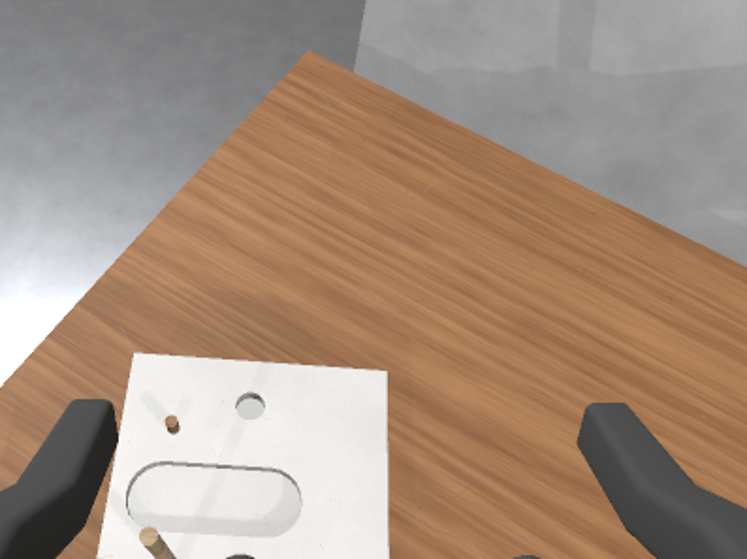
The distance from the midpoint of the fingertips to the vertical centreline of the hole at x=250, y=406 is 5.0 cm.
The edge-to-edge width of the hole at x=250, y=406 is 1.1 cm.
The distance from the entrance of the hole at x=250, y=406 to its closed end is 0.6 cm.
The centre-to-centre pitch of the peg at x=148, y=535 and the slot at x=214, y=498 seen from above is 2.7 cm.
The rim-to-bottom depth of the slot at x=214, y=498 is 0.5 cm.
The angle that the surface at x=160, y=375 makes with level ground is 0 degrees.
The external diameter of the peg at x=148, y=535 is 0.5 cm.
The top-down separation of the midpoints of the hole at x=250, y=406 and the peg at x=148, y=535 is 6.4 cm.
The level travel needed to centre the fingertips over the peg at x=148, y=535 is 4.8 cm.
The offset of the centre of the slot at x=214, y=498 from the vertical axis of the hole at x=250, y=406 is 3.7 cm.
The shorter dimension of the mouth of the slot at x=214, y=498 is 2.5 cm.
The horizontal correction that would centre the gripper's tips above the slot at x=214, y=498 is 3.5 cm.
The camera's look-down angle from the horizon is 57 degrees.
